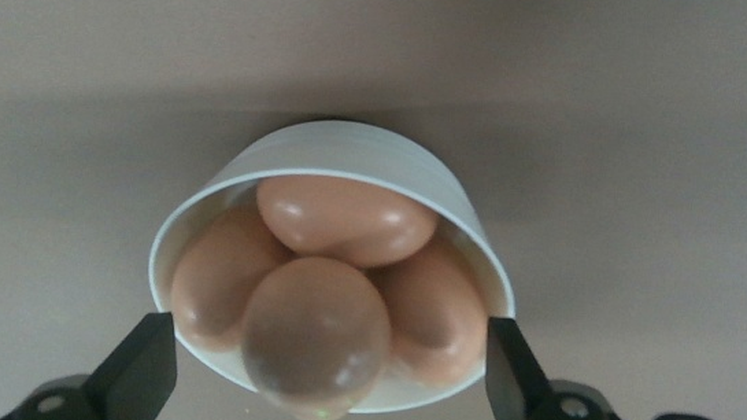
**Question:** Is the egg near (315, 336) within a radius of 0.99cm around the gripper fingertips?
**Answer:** no

